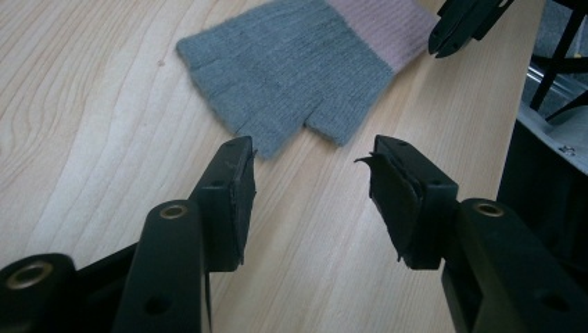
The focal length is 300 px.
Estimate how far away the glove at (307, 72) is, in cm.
21.0
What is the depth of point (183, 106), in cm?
17.9
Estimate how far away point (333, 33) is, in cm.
20.9
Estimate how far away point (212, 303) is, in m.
0.156
